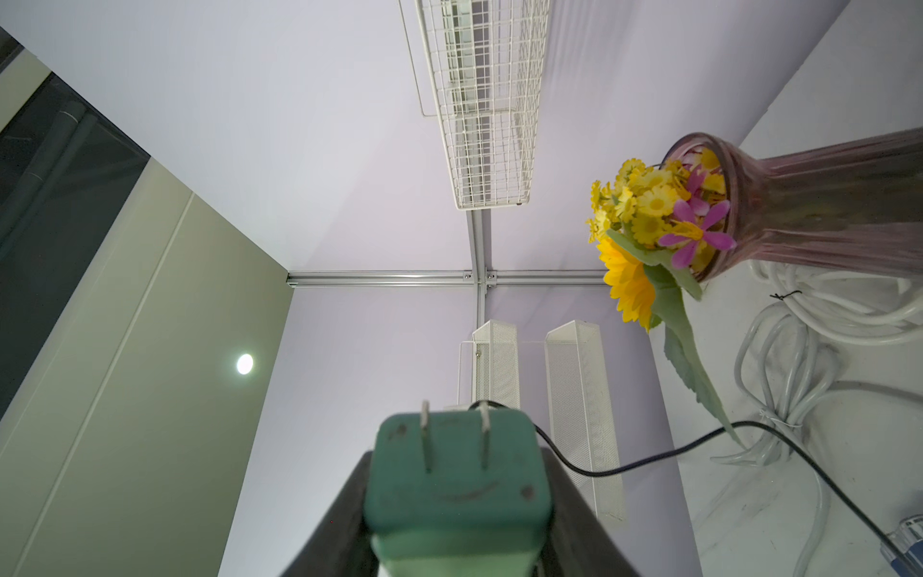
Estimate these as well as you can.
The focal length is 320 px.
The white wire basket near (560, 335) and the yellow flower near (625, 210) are 55 cm apart.
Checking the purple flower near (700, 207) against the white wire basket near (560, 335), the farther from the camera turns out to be the white wire basket.
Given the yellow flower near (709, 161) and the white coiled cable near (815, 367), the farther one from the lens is the white coiled cable.
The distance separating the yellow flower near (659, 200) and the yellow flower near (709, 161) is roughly 4 cm.
